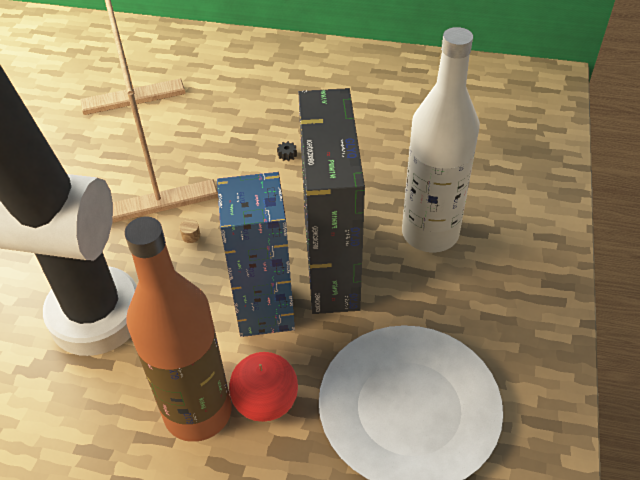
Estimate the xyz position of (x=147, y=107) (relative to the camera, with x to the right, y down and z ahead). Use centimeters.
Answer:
(-26.9, -20.7, 116.9)

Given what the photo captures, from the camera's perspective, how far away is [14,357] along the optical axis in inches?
34.51

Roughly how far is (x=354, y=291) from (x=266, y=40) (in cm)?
58.2

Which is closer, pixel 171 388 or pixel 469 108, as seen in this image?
pixel 171 388

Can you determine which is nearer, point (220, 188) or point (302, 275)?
point (220, 188)

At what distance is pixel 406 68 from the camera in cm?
122.0

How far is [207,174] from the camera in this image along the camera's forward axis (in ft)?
3.507

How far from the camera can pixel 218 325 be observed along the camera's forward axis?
0.900 meters

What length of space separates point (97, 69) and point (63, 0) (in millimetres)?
212

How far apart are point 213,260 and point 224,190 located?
0.212 metres

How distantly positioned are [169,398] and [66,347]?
20.0cm

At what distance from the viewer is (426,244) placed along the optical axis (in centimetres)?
95.8

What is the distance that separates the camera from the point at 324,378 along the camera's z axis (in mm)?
832

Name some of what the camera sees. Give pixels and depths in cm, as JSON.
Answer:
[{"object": "cylinder", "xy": [190, 231], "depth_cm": 97.2}, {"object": "gear", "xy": [287, 151], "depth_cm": 107.7}]

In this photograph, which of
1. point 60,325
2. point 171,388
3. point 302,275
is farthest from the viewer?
point 302,275

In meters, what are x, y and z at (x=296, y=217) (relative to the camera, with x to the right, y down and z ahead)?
(-0.032, -0.030, 1.012)

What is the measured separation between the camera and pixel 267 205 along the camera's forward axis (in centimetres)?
75.7

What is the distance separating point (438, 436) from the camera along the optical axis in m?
0.798
